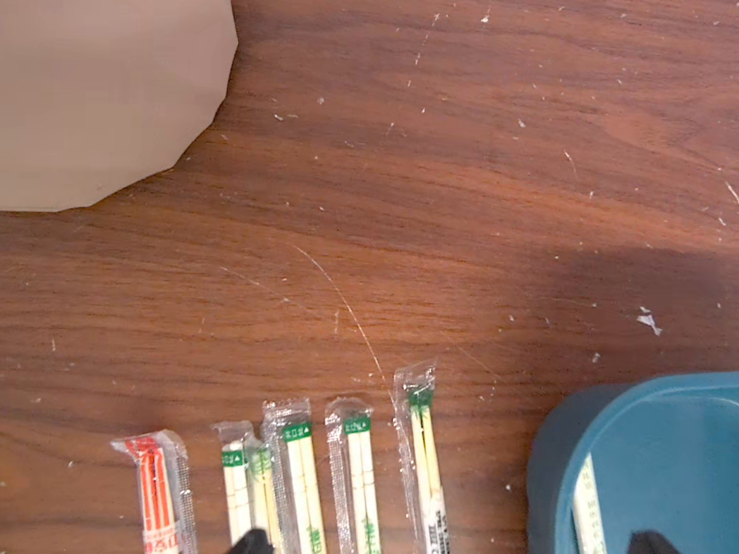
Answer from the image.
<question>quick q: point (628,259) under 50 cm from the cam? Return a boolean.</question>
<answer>true</answer>
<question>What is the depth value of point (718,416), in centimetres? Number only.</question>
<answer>21.9</answer>
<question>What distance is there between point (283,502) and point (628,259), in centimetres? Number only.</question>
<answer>19.7</answer>
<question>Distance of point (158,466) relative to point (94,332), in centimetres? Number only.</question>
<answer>5.9</answer>
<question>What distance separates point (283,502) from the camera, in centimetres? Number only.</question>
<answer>21.6</answer>
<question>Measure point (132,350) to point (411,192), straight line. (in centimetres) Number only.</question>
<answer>13.6</answer>
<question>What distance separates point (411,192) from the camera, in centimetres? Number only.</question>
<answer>22.9</answer>
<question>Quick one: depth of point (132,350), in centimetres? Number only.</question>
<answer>22.1</answer>
